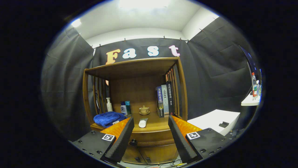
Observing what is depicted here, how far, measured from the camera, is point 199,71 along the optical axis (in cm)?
114.1

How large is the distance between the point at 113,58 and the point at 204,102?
5.897ft

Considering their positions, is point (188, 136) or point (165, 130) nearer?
point (188, 136)

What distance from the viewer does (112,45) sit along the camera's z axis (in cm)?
118.9

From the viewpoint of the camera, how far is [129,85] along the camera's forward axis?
2.311 feet

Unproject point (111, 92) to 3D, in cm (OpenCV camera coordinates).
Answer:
(-39.6, 6.5, 68.9)

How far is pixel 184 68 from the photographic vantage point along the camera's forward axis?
1.171m

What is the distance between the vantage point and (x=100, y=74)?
443 millimetres

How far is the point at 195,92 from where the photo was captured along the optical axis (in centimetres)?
110.8

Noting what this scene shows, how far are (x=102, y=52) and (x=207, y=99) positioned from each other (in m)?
2.178

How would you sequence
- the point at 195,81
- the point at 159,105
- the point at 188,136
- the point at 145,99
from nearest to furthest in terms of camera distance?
the point at 188,136, the point at 159,105, the point at 145,99, the point at 195,81

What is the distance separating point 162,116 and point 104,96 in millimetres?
504

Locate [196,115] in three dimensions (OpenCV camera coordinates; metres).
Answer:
(0.792, 0.565, 1.058)

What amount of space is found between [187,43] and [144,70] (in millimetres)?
1554

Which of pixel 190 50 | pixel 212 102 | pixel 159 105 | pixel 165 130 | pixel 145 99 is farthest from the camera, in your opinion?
pixel 190 50

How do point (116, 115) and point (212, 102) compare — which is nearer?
point (116, 115)

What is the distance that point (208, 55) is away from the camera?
0.928m

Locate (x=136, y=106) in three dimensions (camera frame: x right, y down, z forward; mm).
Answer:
(-134, 209, 688)

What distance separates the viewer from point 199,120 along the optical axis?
21.14 inches

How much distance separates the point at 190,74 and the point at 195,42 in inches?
35.15

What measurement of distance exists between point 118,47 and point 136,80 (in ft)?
3.466

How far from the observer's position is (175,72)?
0.463 m

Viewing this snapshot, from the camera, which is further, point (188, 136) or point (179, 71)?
point (179, 71)
